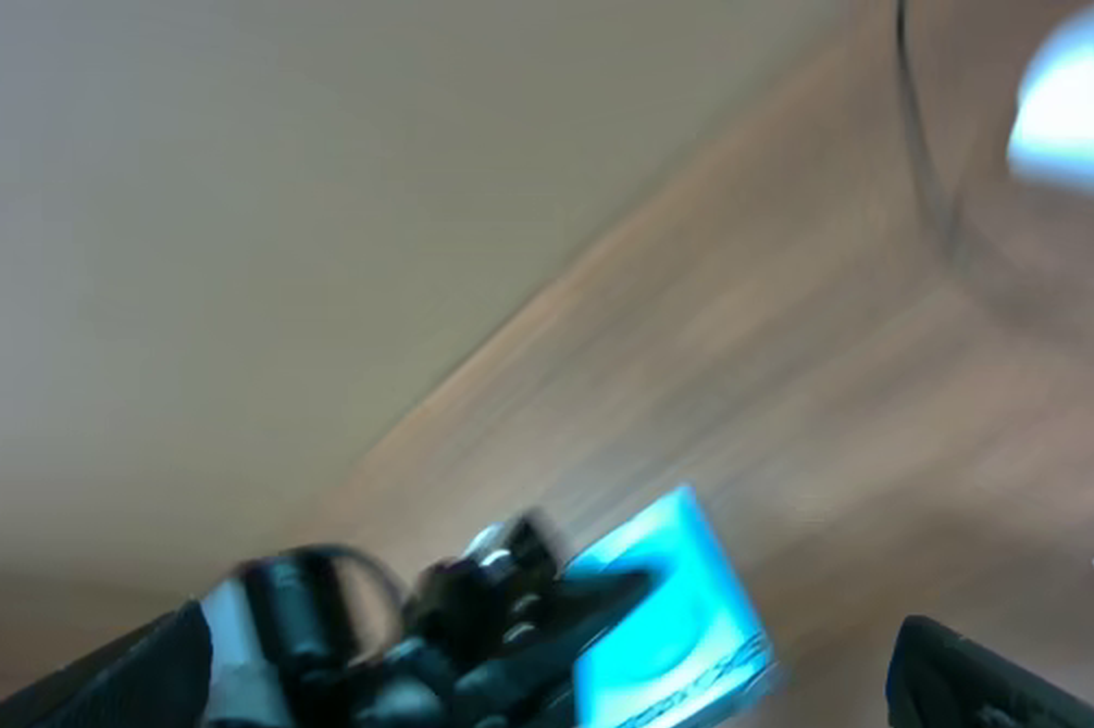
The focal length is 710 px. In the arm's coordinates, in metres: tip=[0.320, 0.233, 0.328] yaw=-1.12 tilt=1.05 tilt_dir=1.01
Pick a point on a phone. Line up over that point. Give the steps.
Phone: pixel (679, 666)
Where the gripper would land: (1050, 673)
Offset right in the picture ≈ -0.079 m
Offset up in the picture ≈ 0.002 m
Picture right, in the arm's axes = (cos(yaw), sin(yaw)) = (cos(-1.12), sin(-1.12)) = (0.436, -0.900)
Picture up, in the arm's axes = (-sin(yaw), cos(yaw)) = (0.900, 0.436)
Move = offset right * picture right + offset up * picture up = -0.079 * (0.436, -0.900) + 0.002 * (0.900, 0.436) = (-0.033, 0.072) m
Target = tip + move = (0.320, 0.233) + (-0.033, 0.072) = (0.287, 0.305) m
Length of the move = sqrt((-0.033)^2 + 0.072^2) = 0.079 m
Already lined up (within 0.02 m)? 0.079 >= 0.02, so no
